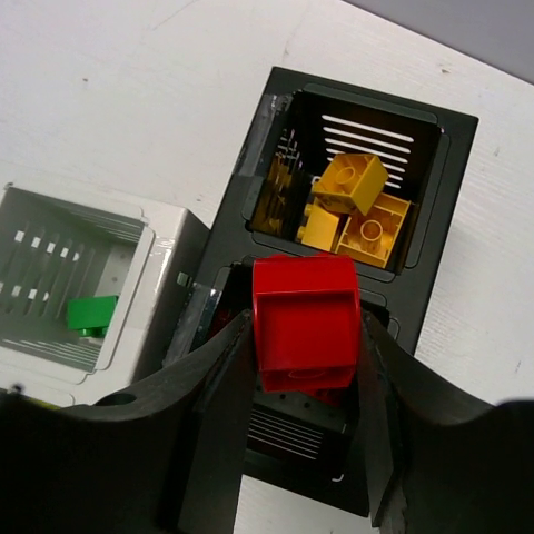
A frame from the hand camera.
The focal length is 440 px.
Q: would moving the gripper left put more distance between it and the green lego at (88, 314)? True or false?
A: false
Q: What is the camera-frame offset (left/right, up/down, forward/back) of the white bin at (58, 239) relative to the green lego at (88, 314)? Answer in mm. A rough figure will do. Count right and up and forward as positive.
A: -9, +46, -17
